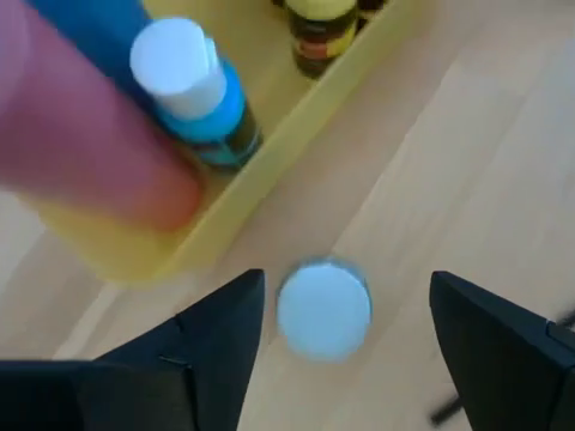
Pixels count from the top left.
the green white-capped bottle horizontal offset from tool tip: left 0.6 centimeters
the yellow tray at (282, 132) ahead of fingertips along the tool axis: 6.2 centimeters
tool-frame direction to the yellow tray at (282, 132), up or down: up
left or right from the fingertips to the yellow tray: left
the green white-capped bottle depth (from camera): 10.9 centimeters
